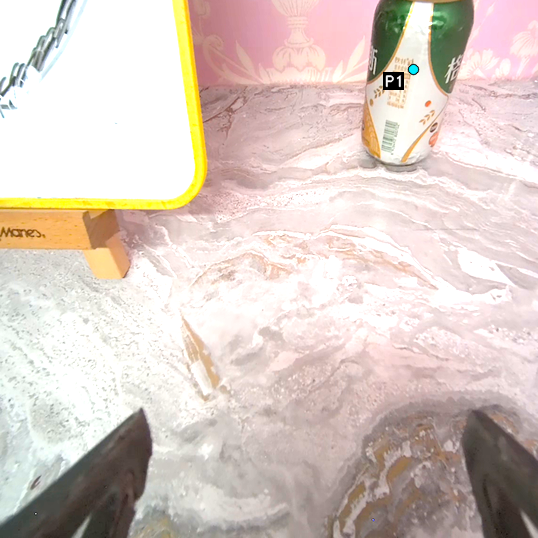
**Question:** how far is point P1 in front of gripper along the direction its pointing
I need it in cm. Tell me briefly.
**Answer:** Around 17.7 cm forward.

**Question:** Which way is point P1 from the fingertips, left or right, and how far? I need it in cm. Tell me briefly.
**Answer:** From here, 7.2 cm right.

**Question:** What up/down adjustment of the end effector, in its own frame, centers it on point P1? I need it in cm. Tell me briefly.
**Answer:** Approximately 9.3 cm up.

